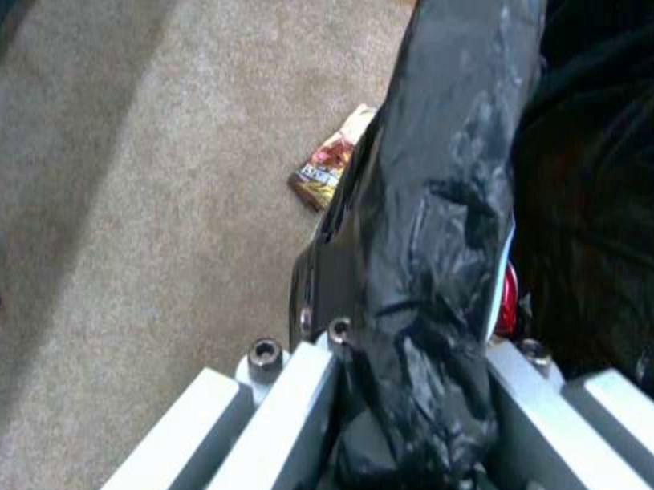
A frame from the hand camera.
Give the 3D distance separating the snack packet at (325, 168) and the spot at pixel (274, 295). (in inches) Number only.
6.4
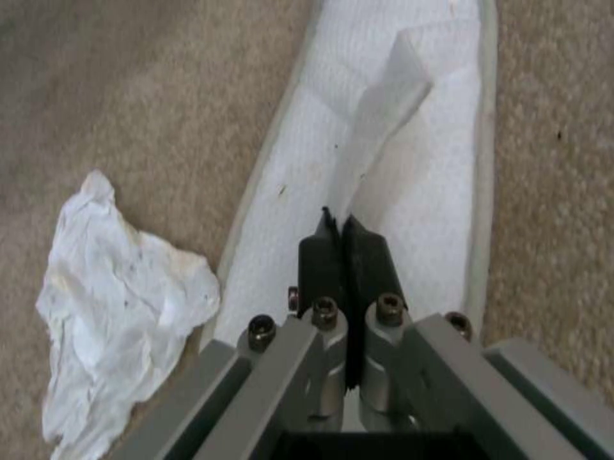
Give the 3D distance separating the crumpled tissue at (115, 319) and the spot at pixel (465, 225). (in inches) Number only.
6.4
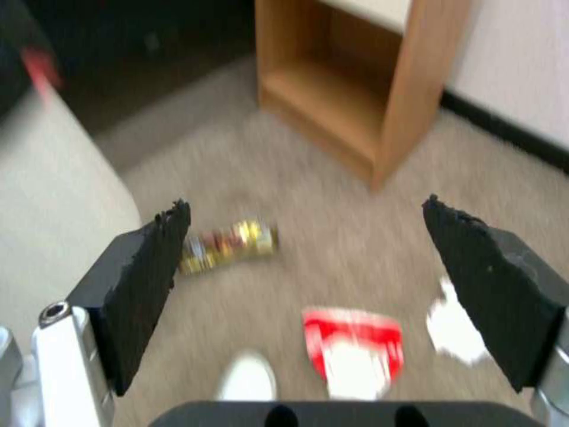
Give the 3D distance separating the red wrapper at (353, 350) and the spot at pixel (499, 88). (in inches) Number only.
25.7
